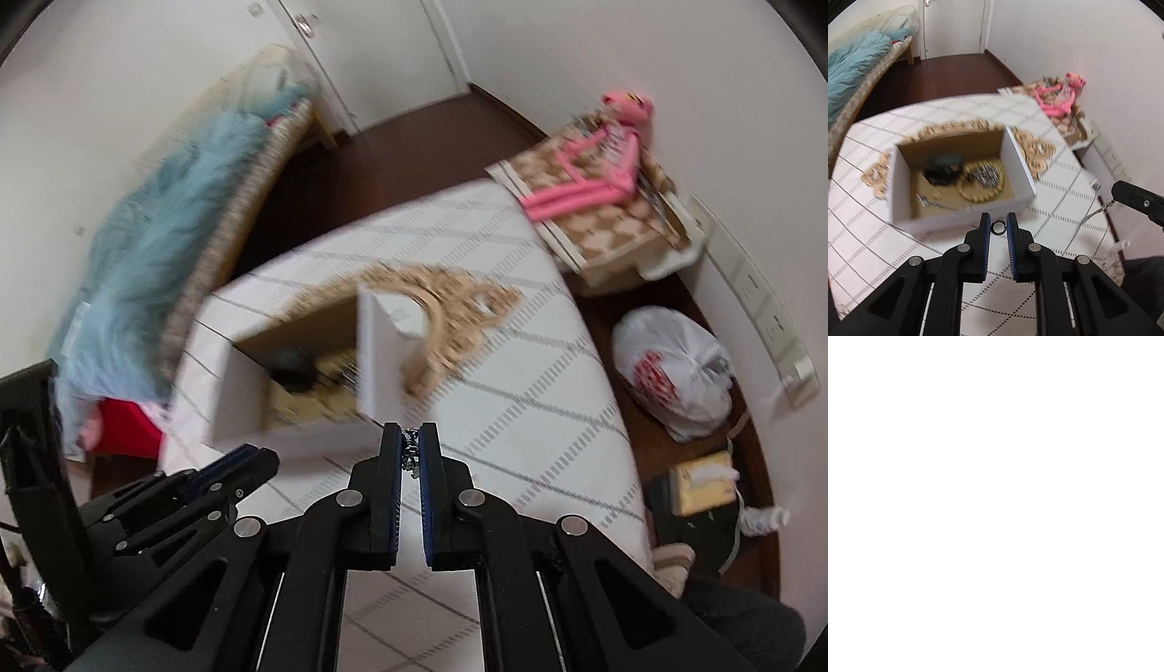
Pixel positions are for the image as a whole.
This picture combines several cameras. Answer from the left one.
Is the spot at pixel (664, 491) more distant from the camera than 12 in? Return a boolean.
true
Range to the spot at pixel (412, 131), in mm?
1738 mm
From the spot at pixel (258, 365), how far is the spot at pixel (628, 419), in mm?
667 mm
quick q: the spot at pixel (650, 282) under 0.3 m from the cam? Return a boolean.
false
